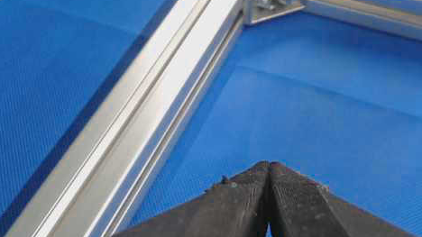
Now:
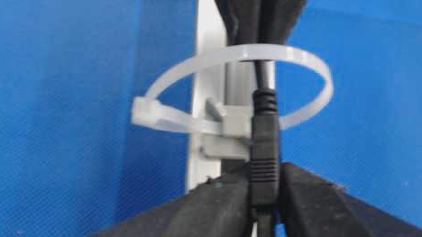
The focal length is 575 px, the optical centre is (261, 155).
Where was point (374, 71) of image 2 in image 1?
out of view
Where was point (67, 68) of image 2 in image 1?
out of view
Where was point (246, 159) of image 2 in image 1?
out of view
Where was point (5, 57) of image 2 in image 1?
out of view
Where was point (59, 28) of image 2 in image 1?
out of view
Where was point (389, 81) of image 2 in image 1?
out of view
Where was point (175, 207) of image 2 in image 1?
on the gripper
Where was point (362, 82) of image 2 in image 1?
out of view
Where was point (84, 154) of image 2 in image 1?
out of view
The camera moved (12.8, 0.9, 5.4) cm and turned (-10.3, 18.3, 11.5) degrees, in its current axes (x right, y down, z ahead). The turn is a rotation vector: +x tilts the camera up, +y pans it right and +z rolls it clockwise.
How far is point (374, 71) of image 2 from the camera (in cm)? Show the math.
Match in image 1: out of view, so can't triangulate
Depth ≈ 25.8 cm
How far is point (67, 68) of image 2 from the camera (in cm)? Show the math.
Match in image 1: out of view, so can't triangulate
Depth ≈ 22.7 cm
